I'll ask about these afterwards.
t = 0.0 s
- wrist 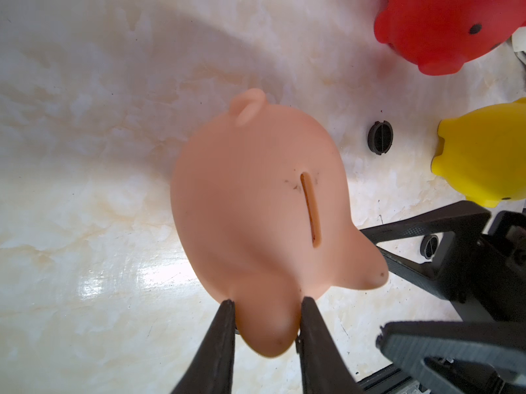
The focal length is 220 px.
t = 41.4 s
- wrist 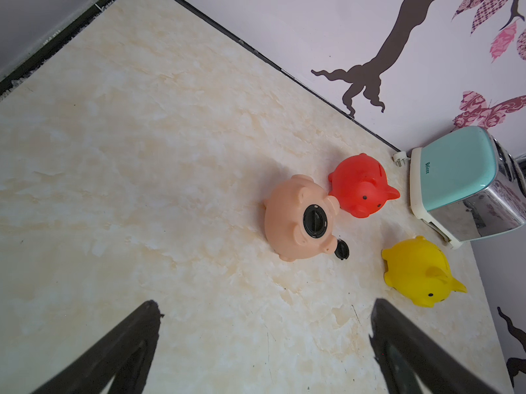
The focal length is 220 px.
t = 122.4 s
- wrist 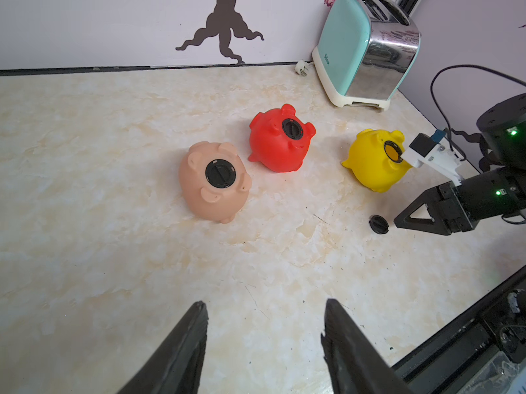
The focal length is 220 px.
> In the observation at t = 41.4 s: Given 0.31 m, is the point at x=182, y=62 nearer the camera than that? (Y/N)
N.
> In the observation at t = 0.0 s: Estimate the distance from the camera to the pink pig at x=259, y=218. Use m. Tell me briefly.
Close to 0.088 m.
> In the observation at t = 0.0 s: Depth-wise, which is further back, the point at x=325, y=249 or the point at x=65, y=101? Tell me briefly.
The point at x=65, y=101 is the farther one.
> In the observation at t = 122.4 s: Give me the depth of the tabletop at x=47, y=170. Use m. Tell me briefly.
The depth is 0.369 m.
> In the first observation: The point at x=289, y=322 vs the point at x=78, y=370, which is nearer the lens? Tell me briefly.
The point at x=289, y=322 is closer.
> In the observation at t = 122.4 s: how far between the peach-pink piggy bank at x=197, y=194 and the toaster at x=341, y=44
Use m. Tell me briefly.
Somewhere around 0.535 m.
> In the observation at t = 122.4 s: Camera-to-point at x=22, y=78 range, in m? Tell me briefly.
Estimated at 0.450 m.
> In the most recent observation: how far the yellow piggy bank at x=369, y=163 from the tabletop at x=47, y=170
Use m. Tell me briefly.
~0.573 m
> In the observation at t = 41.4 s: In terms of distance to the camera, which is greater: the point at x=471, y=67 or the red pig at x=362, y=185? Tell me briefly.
Probably the point at x=471, y=67.
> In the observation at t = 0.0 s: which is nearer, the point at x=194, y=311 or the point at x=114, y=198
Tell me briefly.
The point at x=114, y=198 is closer to the camera.
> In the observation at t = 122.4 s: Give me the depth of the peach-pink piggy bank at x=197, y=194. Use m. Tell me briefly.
Looks like 0.304 m.
